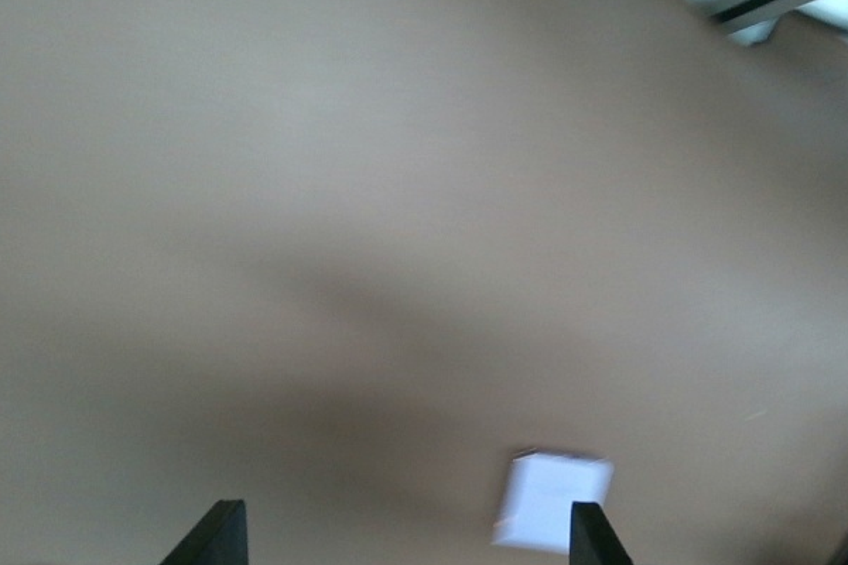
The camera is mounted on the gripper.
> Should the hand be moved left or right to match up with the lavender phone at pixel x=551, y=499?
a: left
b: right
b
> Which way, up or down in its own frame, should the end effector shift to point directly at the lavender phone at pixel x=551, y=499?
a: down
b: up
a
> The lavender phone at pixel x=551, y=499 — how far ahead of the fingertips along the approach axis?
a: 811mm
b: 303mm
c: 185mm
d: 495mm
b
